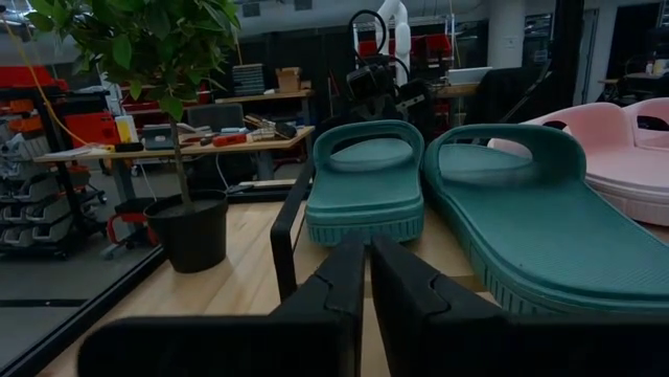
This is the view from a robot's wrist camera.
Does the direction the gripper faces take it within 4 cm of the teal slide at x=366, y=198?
Yes
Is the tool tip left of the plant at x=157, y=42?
No
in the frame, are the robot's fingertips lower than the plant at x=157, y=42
Yes
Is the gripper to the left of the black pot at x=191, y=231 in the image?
No
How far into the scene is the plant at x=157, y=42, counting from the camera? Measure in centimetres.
Approximately 40.6 cm
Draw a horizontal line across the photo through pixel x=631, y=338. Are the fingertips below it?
No
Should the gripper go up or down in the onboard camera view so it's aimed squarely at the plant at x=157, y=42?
Up
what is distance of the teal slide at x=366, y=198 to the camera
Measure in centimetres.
Approximately 21.3 cm
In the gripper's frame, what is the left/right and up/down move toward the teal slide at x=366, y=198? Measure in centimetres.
Right: 0.8 cm, then down: 2.1 cm
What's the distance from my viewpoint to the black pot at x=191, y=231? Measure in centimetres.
Approximately 49.0 cm
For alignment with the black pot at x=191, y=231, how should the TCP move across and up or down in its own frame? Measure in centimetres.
Left: 22.2 cm, then down: 16.7 cm
